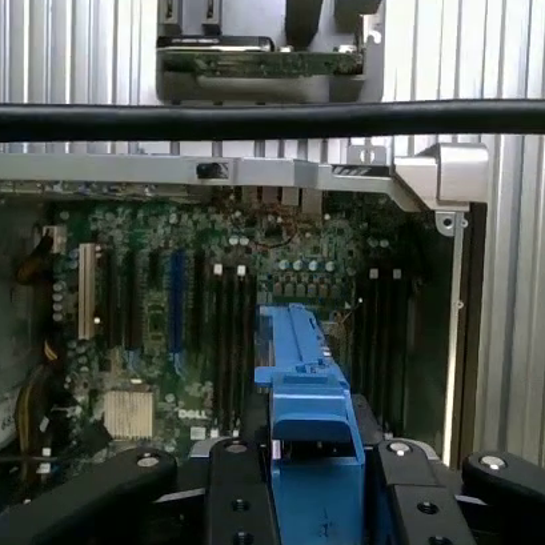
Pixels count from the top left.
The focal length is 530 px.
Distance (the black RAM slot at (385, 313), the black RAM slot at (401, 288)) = 0.03 m
